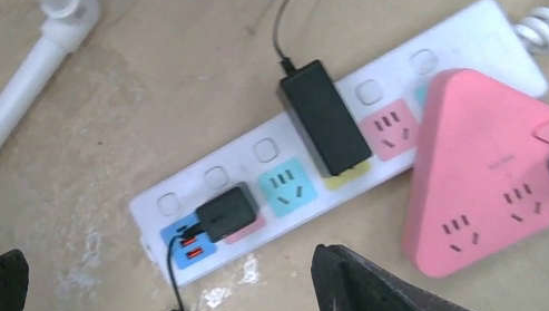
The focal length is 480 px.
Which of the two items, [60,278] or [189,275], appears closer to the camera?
[189,275]

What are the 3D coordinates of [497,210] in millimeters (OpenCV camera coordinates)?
(140, 35, 327)

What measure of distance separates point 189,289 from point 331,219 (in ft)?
0.419

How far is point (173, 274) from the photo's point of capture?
0.353 meters

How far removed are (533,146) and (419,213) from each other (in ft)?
0.259

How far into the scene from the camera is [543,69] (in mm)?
381

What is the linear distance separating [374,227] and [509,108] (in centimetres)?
12.4

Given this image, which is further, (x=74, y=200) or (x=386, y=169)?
(x=74, y=200)

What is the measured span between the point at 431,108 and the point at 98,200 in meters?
0.267

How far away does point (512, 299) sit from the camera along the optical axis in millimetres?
372

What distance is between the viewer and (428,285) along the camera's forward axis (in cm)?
37.6

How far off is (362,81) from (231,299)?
0.642 ft

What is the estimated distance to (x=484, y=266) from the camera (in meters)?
0.374

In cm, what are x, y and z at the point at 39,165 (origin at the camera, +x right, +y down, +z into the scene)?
(-20.7, 0.9, 39.6)

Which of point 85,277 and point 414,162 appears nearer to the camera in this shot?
point 414,162

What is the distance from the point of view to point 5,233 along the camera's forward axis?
0.394m

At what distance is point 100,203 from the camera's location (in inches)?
15.41

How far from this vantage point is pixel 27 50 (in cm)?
40.3

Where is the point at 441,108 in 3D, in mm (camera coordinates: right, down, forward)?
(102, -29, 317)

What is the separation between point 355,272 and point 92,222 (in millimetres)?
323

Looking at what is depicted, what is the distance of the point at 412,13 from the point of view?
38.8cm
